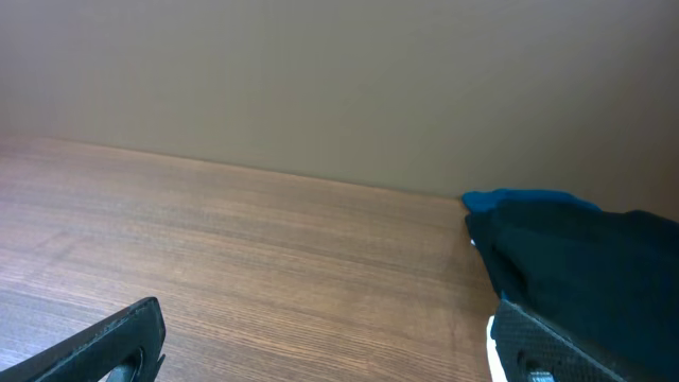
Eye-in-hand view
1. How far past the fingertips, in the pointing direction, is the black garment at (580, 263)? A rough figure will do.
The black garment at (580, 263) is 7 in ahead.
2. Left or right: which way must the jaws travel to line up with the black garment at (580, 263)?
The answer is right.
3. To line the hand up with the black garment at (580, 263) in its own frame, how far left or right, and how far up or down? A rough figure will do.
Move the gripper 9 in right and 5 in down.
